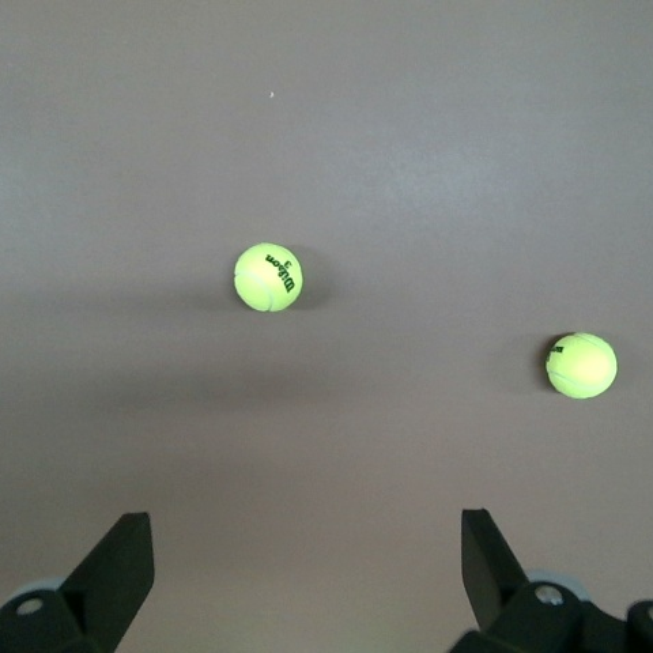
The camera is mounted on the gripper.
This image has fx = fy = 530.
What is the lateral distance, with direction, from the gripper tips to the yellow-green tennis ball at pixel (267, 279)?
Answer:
5.7 centimeters left, roughly.
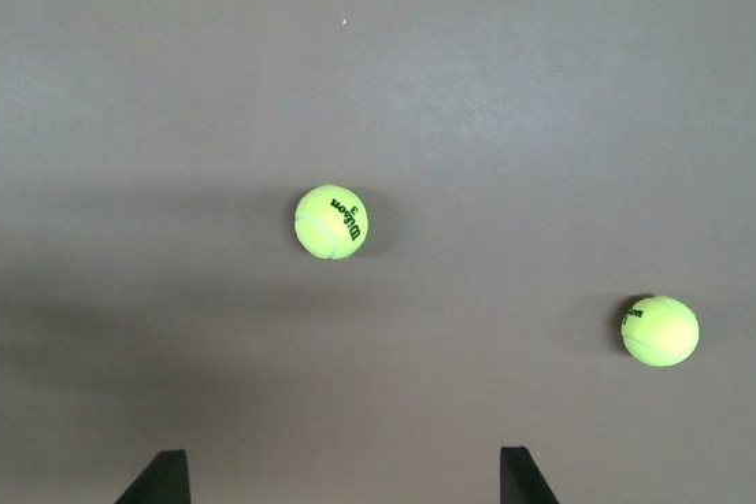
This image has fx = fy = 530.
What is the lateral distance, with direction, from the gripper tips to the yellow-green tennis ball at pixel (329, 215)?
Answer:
3.1 centimeters left, roughly.
